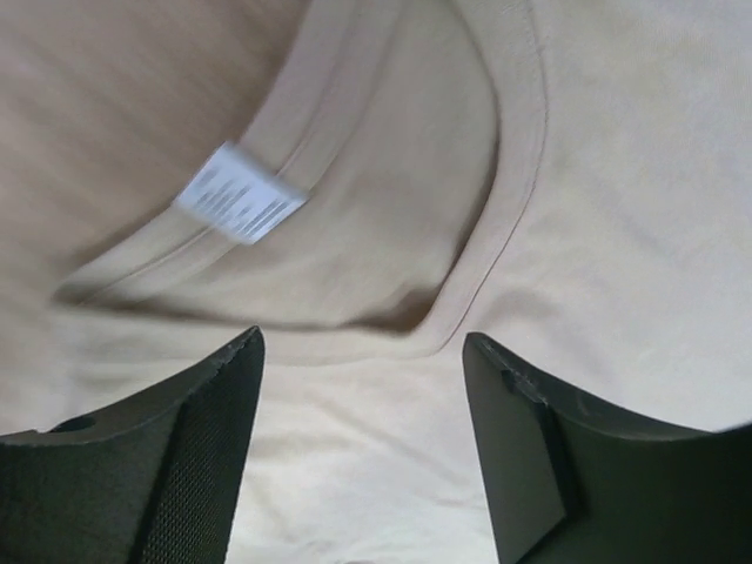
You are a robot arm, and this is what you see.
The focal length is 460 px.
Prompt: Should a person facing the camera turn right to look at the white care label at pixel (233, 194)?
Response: yes

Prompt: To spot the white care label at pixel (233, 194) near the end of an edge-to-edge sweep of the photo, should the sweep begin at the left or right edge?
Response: right

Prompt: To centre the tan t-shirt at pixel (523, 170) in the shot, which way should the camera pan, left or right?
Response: right

